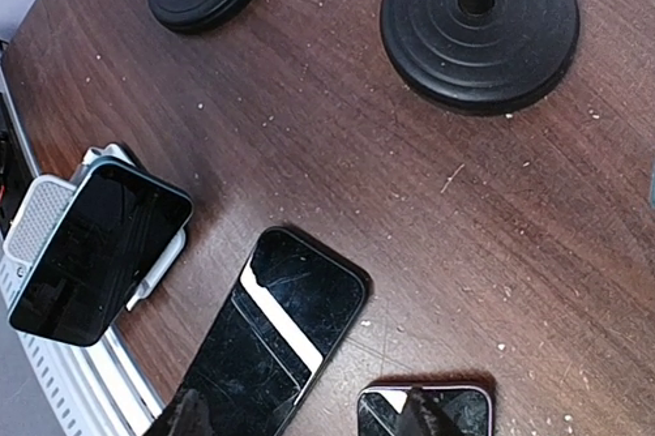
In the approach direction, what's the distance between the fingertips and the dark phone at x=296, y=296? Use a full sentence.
For the fingertips to be even with the dark phone at x=296, y=296, the arm must advance 5.0 in.
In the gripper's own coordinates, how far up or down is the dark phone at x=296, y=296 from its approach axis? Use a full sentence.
The up/down move of the end effector in its own frame that lines it up with the dark phone at x=296, y=296 is 2.8 in down.
